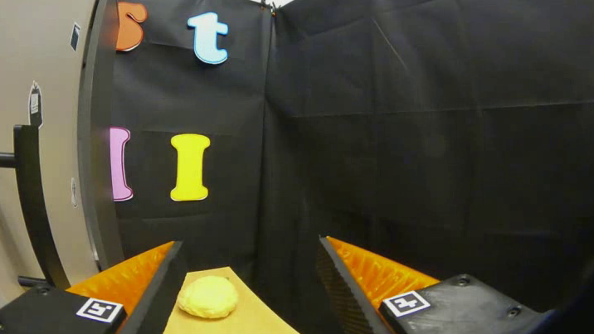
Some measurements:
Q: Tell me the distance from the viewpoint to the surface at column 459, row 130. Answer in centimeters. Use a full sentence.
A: The range from the camera to the surface at column 459, row 130 is 52.5 centimeters.
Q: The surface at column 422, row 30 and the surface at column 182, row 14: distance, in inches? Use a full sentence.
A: The straight-line distance between the surface at column 422, row 30 and the surface at column 182, row 14 is 32.5 inches.
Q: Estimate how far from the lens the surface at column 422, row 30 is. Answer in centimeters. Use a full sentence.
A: The range from the camera to the surface at column 422, row 30 is 53.5 centimeters.
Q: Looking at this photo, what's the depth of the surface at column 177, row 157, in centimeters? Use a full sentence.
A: The camera is separated from the surface at column 177, row 157 by 86.0 centimeters.
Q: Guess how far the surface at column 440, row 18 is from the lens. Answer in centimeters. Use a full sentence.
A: The surface at column 440, row 18 has a depth from the camera of 49.0 centimeters.
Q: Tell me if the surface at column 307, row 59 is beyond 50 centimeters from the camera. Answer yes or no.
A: yes
